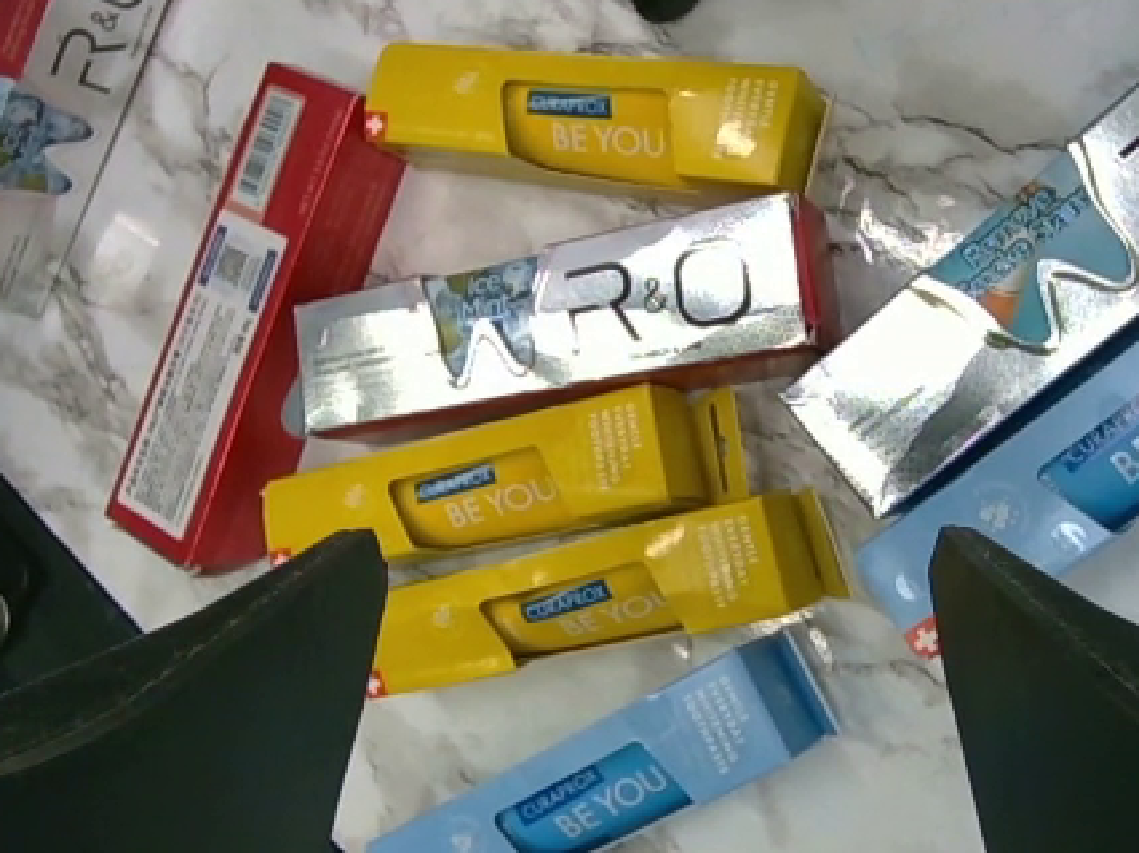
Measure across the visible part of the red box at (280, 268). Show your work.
Real size ≈ 18.4 cm
Endpoints: (175, 559), (345, 89)
Size in the image = √((345 - 175)² + (559 - 89)²) = 500 px
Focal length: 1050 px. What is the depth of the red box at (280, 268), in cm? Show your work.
Distance from the camera = focal length · real size / size in the image = 1050 · 18.4 / 500 = 38.6 cm
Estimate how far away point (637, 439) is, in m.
0.33
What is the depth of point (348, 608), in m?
0.13
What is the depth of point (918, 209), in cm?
32.9
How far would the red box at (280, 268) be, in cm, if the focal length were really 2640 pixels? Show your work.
Distance from the camera = focal length · real size / size in the image = 2640 · 18.4 / 500 = 97.2 cm
